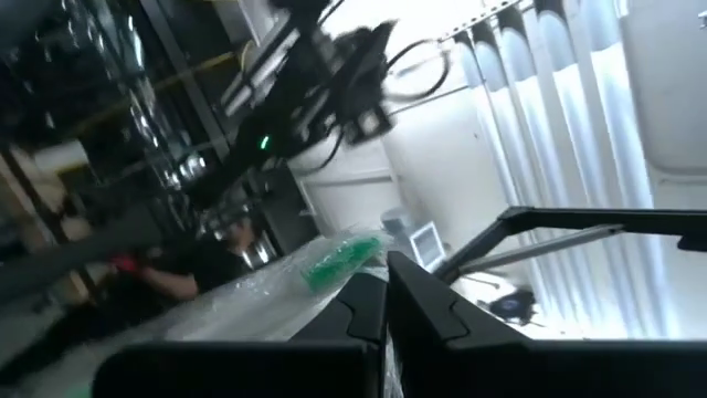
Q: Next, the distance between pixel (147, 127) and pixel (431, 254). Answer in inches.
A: 141.0 inches.
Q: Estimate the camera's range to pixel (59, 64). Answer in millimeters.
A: 3751 millimeters.
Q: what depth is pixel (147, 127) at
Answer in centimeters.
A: 422.2 centimeters.
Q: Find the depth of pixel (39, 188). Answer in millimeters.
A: 1606 millimeters.
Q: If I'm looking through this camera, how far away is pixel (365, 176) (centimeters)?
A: 396.5 centimeters.
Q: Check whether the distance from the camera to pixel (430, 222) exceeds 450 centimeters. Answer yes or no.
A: No.
